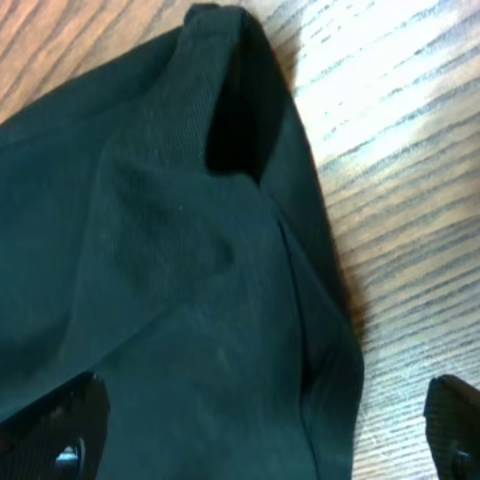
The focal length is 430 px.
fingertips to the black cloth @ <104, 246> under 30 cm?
Yes
